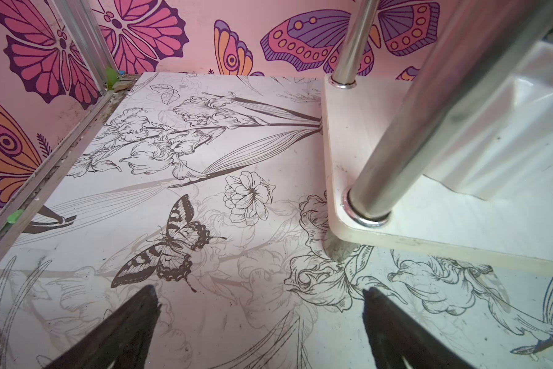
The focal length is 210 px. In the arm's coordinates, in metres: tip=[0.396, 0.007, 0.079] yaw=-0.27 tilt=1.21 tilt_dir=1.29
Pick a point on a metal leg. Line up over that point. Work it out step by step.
Metal leg: pixel (478, 50)
Where the gripper would land: (258, 327)
Gap right in the image ≈ 0.062 m
Gap up in the image ≈ 0.041 m
Image right, in the arm's axes = (cos(yaw), sin(yaw)) = (cos(-0.27), sin(-0.27)) = (0.964, -0.267)
Image up, in the arm's axes = (-sin(yaw), cos(yaw)) = (0.267, 0.964)
Move = gap right × image right + gap up × image up = 0.062 × (0.964, -0.267) + 0.041 × (0.267, 0.964) = (0.071, 0.023) m
Target = tip + move = (0.396, 0.007) + (0.071, 0.023) = (0.467, 0.030) m
Length of the move = √(0.071² + 0.023²) = 0.075 m
Lined up to begin with (within 0.02 m)? 0.075 ≥ 0.02, so no
